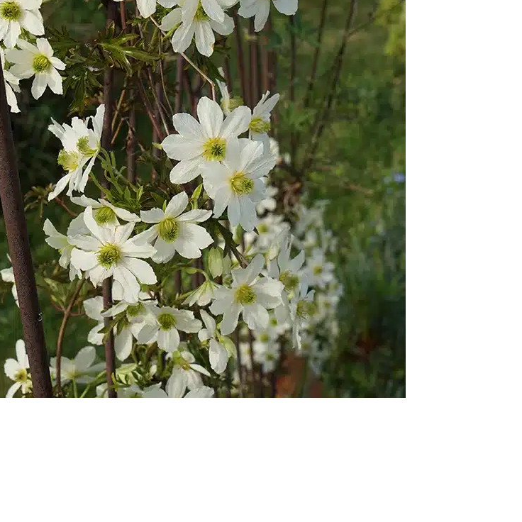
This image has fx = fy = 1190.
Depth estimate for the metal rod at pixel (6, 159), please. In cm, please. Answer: 78.7 cm
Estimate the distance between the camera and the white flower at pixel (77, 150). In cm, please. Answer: 78.8 cm
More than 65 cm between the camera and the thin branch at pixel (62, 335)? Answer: yes
